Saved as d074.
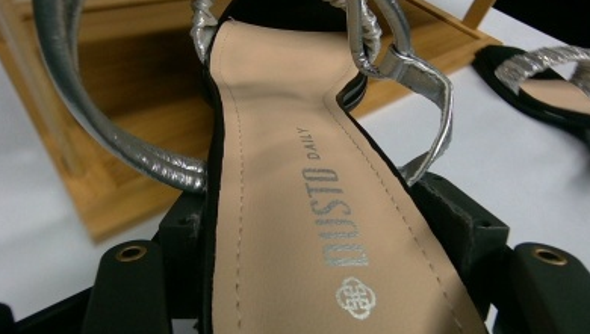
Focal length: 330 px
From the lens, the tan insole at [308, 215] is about 79 millimetres away.
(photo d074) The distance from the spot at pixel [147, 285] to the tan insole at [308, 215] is 38 millimetres.
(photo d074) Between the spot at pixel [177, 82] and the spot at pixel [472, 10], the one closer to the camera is the spot at pixel [177, 82].
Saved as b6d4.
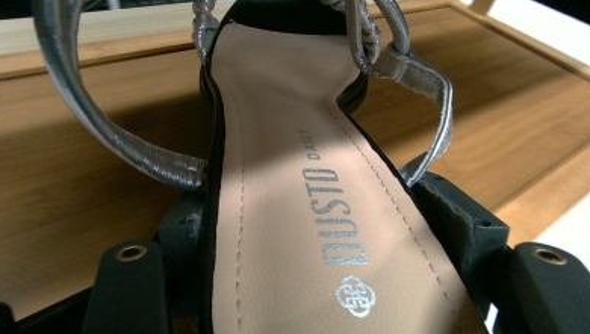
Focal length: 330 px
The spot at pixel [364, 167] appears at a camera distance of 95 millimetres.
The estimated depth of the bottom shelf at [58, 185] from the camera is 140 millimetres.
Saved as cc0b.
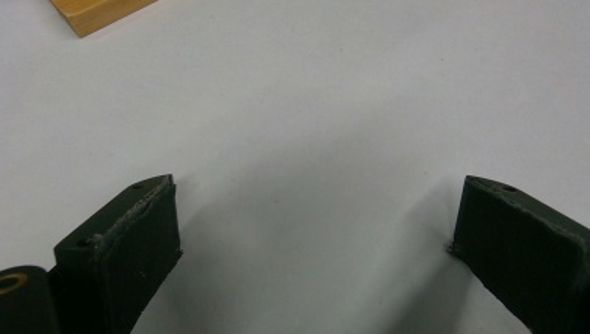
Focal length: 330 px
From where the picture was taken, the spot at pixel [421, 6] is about 159 millimetres away.
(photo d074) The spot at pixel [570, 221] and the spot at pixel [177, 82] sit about 297 millimetres from each other.
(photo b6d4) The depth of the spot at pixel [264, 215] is 78 millimetres.
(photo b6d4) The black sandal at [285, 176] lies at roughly 89 millimetres from the camera.
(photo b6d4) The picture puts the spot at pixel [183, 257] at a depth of 74 millimetres.
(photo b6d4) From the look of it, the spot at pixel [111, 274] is 60 millimetres from the camera.
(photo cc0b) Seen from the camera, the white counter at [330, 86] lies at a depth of 137 millimetres.
